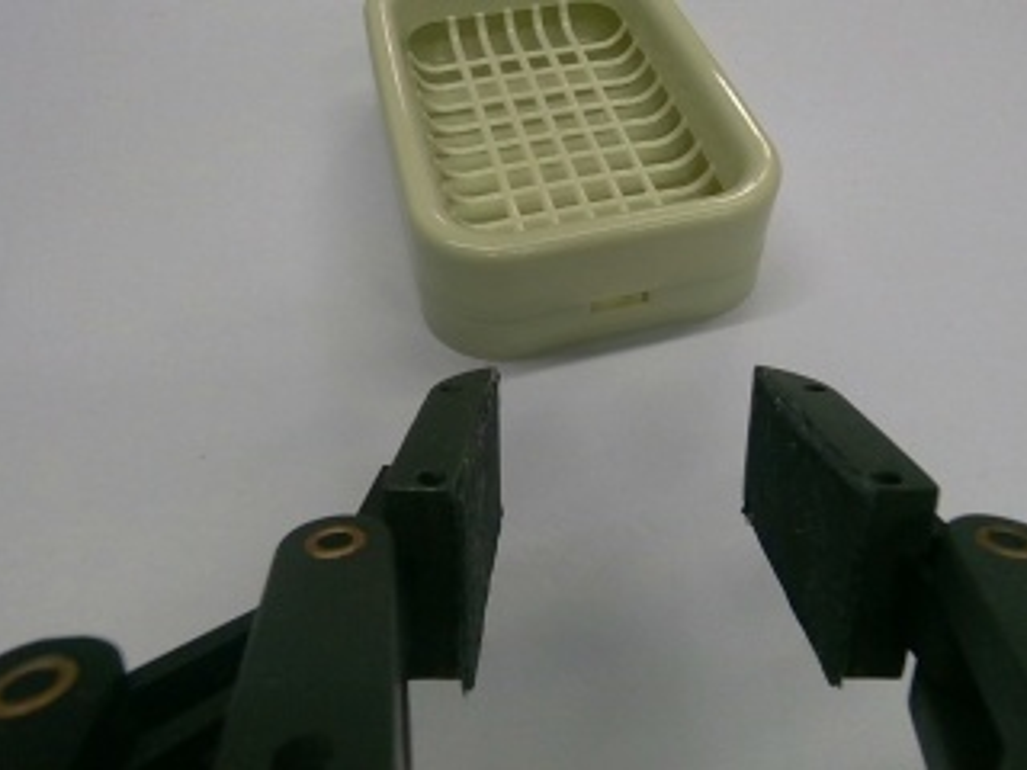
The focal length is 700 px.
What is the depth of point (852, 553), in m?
0.074
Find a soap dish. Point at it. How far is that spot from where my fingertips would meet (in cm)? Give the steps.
Where the fingertips would meet: pixel (611, 431), depth ≈ 11.4 cm
Soap dish: pixel (588, 162), depth ≈ 18.3 cm
Ahead = object depth - fingertip depth = 18.3 - 11.4 = 6.9 cm
Right of the fingertips ≈ 0.0 cm
Down from the fingertips ≈ -6.6 cm
Distance = √(ahead² + right² + down²) = √(6.9² + 0.0² + (-6.6)²) = 9.5 cm
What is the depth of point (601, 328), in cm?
16.4
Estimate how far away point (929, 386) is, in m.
0.161
